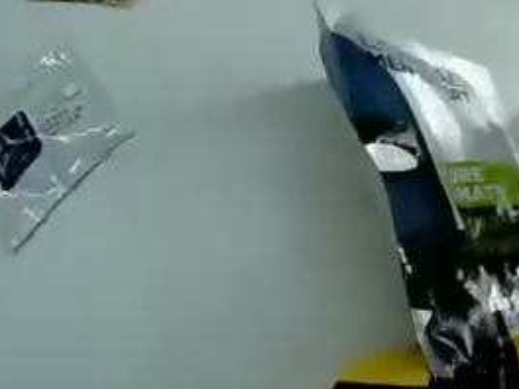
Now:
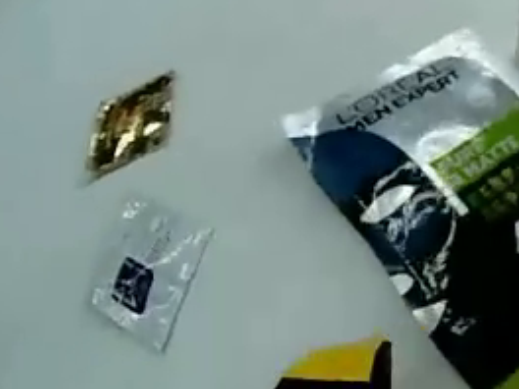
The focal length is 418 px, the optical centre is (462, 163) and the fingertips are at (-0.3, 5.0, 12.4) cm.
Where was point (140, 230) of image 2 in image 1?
[51, 87]
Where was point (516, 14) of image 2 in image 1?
out of view
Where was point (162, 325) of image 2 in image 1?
[26, 217]
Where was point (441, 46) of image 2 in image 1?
[459, 64]
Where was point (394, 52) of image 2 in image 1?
[413, 41]
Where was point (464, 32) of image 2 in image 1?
[481, 68]
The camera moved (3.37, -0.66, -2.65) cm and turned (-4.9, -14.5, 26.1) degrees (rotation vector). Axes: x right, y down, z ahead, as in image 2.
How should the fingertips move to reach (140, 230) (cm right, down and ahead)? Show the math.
In image 1: (51, 87)
Lens distortion: too large to triangulate
Estimated depth ≈ 15.6 cm
Right of the camera ≈ -15.6 cm
Down from the camera ≈ 3.3 cm
From the fingertips = (right, down, depth) - fingertips = (-15.6, 3.3, 15.6) - (-0.3, 5.0, 12.4) = (-15.3, -1.7, 3.2) cm
Is that point where the fingertips would close? no
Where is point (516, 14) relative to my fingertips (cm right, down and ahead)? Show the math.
In image 1: out of view, so can't triangulate
Estimated depth ≈ 25.1 cm
Right of the camera ≈ 3.4 cm
Down from the camera ≈ -9.4 cm
From the fingertips = (right, down, depth) - fingertips = (3.4, -9.4, 25.1) - (-0.3, 5.0, 12.4) = (3.7, -14.4, 12.7) cm
Is that point where the fingertips would close? no
